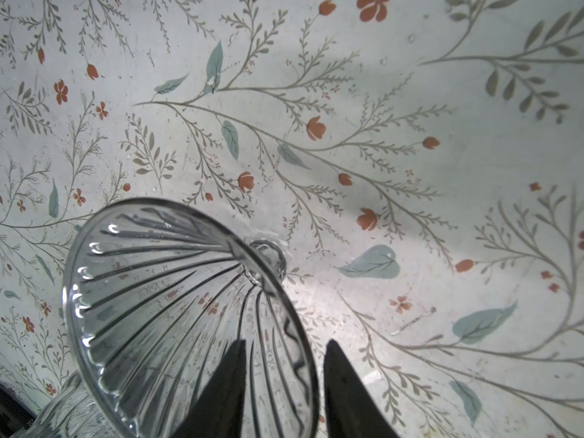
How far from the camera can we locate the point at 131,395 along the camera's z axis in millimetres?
113

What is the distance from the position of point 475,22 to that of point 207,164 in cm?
15.6

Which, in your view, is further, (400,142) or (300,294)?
(300,294)

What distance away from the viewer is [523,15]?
0.342 feet

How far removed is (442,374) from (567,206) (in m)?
0.101

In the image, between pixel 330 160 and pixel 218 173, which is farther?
pixel 218 173

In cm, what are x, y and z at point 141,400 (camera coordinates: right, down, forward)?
(-7.0, 7.9, 11.4)

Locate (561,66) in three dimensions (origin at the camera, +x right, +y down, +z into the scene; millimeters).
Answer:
(112, -59, 104)

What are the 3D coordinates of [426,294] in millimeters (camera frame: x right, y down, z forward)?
(74, 39, 139)

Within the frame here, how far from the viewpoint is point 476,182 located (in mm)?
121

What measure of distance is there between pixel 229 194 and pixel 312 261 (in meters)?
0.069

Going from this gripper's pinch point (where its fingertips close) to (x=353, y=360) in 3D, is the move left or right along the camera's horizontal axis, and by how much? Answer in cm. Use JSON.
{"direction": "right", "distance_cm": 4.2}

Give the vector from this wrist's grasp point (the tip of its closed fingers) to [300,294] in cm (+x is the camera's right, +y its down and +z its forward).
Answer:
(0.9, -0.3, 6.6)

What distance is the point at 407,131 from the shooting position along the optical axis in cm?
12.5

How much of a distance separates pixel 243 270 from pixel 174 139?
9.8cm

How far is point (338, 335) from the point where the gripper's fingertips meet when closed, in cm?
7.5

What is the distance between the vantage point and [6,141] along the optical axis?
222mm

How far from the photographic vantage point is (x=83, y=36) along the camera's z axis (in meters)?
0.172

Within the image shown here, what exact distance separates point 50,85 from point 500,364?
0.357 metres

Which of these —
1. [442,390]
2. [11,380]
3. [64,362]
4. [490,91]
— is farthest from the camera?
[11,380]

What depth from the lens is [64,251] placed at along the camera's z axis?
0.227m

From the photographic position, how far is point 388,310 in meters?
0.146

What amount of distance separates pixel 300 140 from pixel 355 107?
0.034m

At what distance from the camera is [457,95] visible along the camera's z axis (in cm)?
11.6

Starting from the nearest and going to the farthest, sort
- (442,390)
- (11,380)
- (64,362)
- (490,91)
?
(490,91)
(442,390)
(64,362)
(11,380)

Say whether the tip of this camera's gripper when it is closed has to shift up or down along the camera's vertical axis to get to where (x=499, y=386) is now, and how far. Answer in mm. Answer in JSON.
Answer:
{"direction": "down", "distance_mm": 35}
